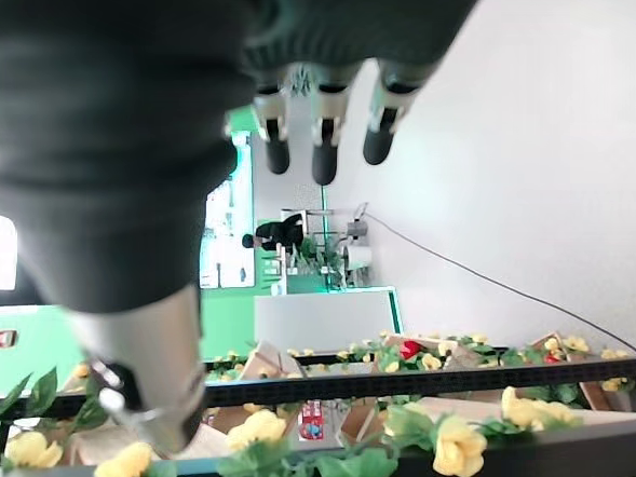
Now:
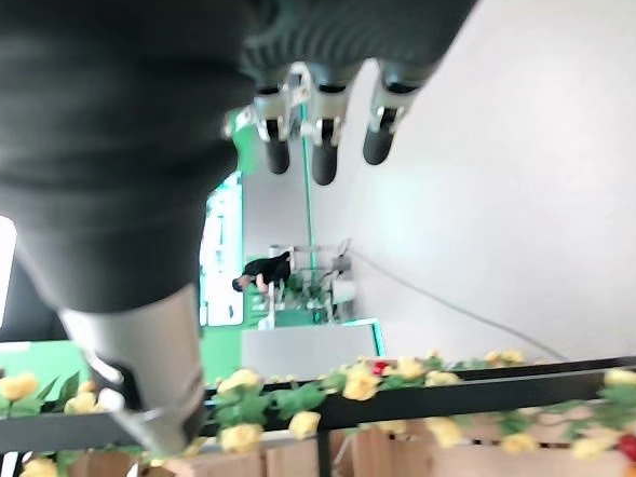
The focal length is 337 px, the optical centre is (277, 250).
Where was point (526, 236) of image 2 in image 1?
[590, 201]
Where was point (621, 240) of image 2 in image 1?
out of view
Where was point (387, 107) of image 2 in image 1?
on the gripper
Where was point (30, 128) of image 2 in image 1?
on the gripper
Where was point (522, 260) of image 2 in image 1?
[582, 229]
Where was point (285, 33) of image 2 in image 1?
on the gripper
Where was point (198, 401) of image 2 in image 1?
on the gripper
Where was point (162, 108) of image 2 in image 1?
on the gripper
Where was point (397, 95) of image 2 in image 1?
on the gripper
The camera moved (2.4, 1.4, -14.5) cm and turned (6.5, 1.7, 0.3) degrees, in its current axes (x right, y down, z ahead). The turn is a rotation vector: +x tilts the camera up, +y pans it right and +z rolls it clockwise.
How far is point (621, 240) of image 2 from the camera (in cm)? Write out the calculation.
Match in image 1: out of view, so can't triangulate
Depth: about 82.1 cm
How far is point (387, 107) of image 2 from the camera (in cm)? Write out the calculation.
Match in image 1: it moves with the camera, so can't triangulate
Depth: about 14.8 cm
